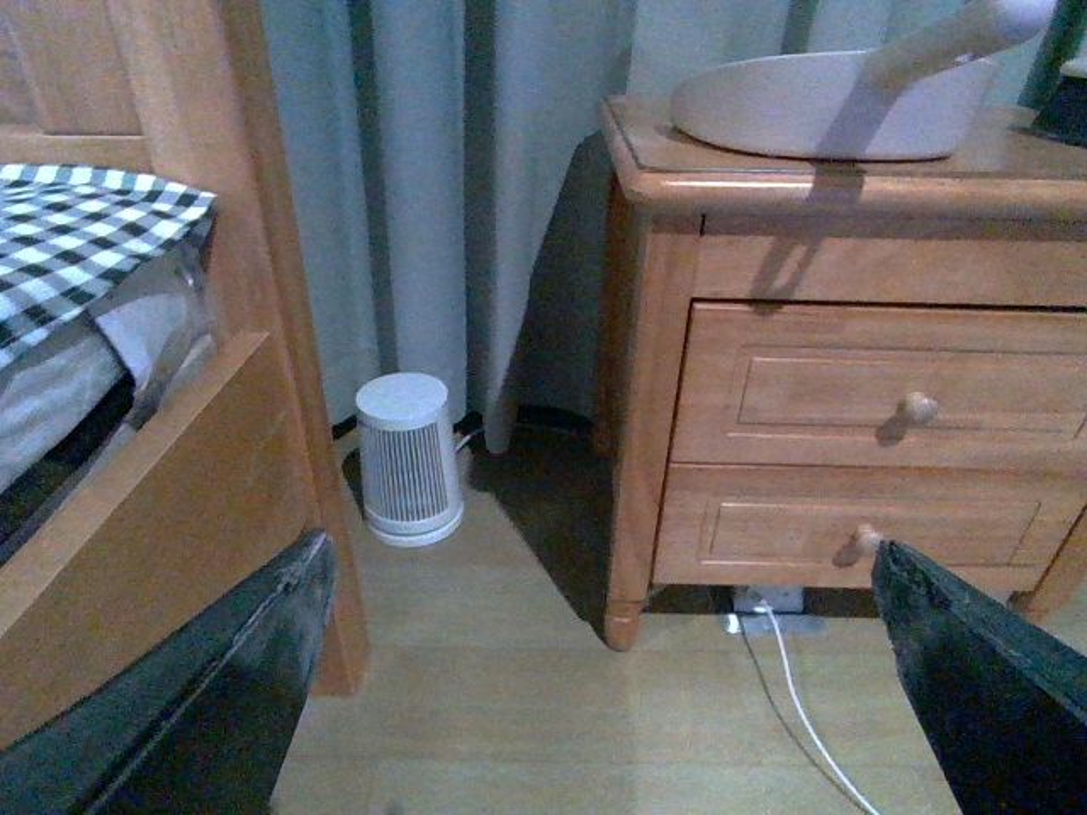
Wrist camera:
distance camera the wooden nightstand
a) 7.4 cm
b) 14.1 cm
c) 51.7 cm
d) 27.0 cm
c) 51.7 cm

distance camera the small white ribbed fan
a) 81.1 cm
b) 50.8 cm
c) 19.9 cm
d) 31.8 cm
a) 81.1 cm

distance camera the pale blue curtain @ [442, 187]
a) 118.9 cm
b) 185.3 cm
c) 76.3 cm
c) 76.3 cm

Judging by the image, how wide do you think the small white ribbed fan is?
a) 11.9 cm
b) 18.5 cm
a) 11.9 cm

